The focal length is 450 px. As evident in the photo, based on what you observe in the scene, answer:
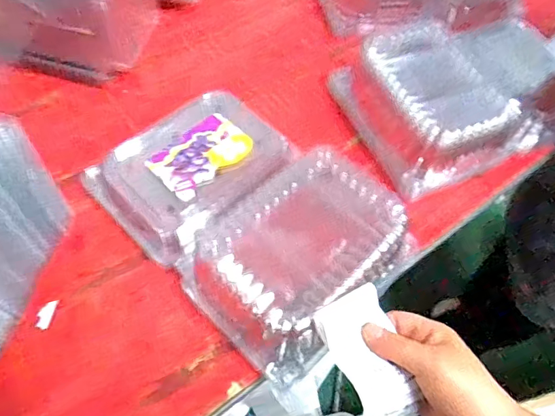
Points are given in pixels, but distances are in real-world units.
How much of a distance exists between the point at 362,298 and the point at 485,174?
273mm

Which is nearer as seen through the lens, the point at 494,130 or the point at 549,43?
the point at 494,130

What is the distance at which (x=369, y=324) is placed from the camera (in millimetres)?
366

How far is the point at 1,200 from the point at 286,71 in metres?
0.400

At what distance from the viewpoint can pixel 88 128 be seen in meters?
0.551

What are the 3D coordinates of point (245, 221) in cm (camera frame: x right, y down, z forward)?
(-2.8, 1.2, 40.0)

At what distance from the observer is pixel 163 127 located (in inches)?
19.74

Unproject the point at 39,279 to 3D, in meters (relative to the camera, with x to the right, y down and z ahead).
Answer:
(-0.235, 0.071, 0.446)

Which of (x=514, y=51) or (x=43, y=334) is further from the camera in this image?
(x=514, y=51)

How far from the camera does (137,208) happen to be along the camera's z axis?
1.511 ft

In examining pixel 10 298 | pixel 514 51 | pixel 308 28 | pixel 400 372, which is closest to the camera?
pixel 400 372

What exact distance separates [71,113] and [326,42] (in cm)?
36.8

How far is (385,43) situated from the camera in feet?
1.890

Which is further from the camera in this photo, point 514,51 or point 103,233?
point 514,51

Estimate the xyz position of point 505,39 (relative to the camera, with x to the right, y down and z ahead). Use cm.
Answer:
(30.2, -22.4, 59.8)

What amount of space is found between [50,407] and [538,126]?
2.001 ft

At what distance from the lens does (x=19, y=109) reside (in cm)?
52.6

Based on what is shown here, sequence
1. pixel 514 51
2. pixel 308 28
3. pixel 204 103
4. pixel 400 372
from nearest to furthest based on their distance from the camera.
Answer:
pixel 400 372 < pixel 204 103 < pixel 514 51 < pixel 308 28

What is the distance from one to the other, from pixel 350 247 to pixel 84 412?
0.275m

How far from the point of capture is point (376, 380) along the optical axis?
13.96 inches

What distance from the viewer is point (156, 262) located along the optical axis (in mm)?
455

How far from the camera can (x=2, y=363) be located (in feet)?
1.351

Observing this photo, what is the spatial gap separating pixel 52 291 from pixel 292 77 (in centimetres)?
40.2
